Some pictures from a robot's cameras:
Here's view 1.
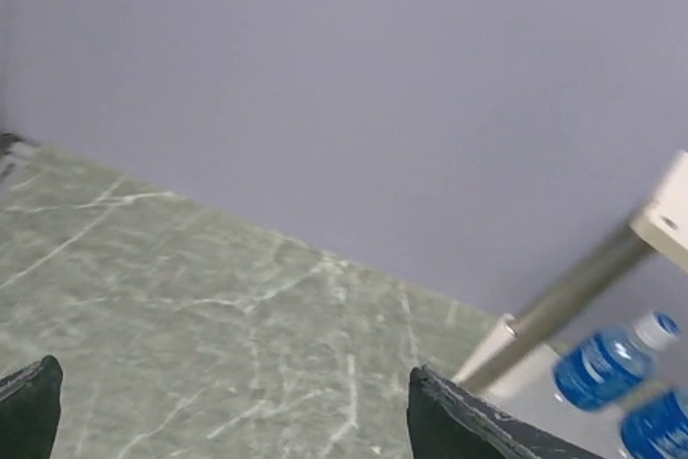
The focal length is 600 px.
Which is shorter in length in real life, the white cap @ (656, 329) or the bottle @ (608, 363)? the white cap
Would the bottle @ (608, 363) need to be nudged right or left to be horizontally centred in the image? left
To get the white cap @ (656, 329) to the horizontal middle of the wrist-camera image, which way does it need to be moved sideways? left
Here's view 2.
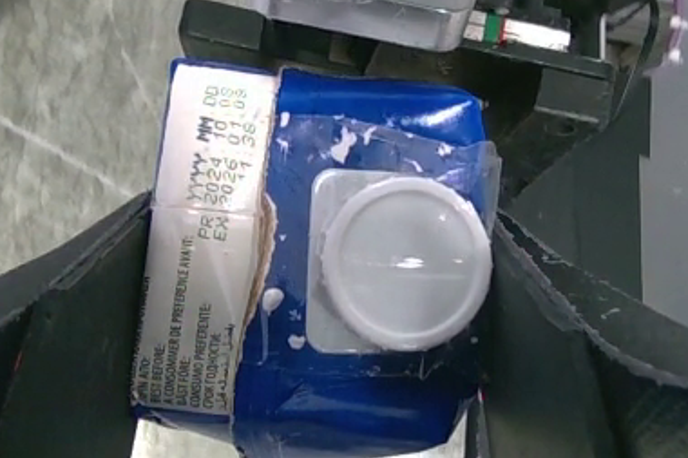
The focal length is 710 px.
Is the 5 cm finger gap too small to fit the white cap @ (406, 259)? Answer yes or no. no
